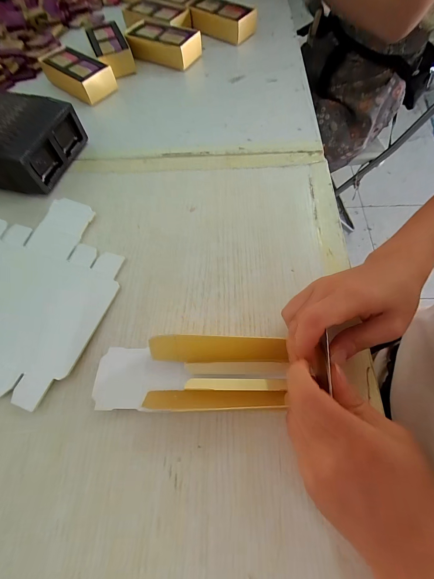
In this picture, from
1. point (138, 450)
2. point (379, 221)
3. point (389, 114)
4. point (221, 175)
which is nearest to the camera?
point (138, 450)

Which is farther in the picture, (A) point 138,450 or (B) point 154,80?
(B) point 154,80

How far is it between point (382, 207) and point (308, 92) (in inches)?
39.42

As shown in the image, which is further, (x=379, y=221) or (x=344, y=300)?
(x=379, y=221)

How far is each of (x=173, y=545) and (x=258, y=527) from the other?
2.37 inches

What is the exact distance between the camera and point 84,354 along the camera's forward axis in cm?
24.6

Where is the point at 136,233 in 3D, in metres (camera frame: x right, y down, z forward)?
(-0.091, -0.063, 0.302)

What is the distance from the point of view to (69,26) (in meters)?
0.528

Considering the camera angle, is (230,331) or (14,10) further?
(14,10)

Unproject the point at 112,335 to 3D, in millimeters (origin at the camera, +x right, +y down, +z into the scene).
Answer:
(-99, 43, 252)

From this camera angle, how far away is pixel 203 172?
0.337 m

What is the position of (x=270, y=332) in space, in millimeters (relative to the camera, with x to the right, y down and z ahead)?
(48, 39, 241)

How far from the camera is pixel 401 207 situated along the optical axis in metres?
1.175

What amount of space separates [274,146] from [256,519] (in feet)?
1.261

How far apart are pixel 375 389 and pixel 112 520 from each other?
222 mm

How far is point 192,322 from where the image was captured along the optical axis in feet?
0.828

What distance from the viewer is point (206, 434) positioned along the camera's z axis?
0.214 metres

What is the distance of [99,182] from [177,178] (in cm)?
9.9

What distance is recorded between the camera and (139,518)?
19.2cm

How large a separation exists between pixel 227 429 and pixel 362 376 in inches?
4.79

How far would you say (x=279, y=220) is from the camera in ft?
0.984

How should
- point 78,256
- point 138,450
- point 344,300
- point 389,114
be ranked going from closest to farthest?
point 344,300
point 138,450
point 78,256
point 389,114

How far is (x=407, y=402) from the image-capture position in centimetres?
26.3
